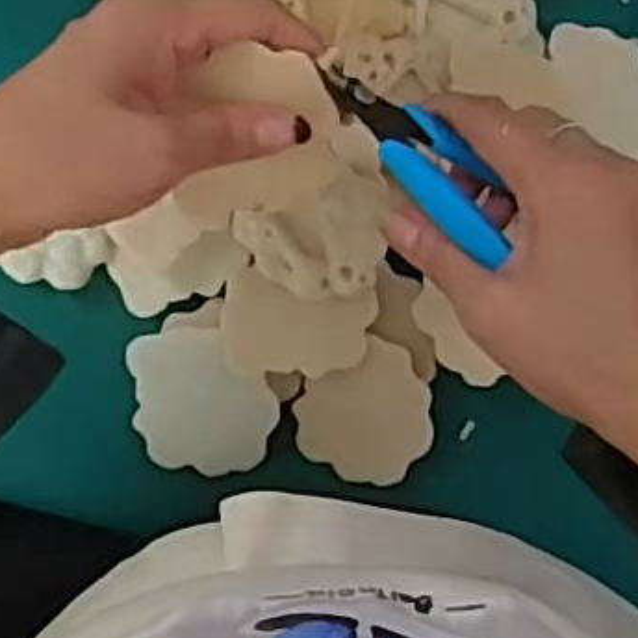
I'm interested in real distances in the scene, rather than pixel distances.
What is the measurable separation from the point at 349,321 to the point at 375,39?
0.379 feet

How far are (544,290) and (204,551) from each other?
0.526 feet

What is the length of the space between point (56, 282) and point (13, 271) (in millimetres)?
18

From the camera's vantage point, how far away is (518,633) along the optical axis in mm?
285

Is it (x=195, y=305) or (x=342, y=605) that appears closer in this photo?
(x=342, y=605)

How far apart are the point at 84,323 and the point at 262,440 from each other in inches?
3.51

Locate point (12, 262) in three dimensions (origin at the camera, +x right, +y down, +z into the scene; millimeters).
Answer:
(-126, -24, 456)

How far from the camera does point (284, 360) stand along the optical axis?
446mm

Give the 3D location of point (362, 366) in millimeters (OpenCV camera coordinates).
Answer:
(19, 20, 462)

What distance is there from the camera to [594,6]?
45.6cm

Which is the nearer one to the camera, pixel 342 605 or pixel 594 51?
pixel 342 605

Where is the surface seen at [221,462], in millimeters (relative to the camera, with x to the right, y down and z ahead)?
(-40, 60, 457)

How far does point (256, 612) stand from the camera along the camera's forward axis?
0.283 meters

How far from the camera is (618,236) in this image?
31.6cm

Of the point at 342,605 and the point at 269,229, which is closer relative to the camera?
the point at 342,605

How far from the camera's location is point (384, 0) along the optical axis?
0.440 meters

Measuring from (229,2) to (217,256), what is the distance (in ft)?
0.444

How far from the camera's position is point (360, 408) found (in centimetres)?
46.3

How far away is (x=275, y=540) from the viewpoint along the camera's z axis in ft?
1.281

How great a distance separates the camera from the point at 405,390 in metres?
0.459
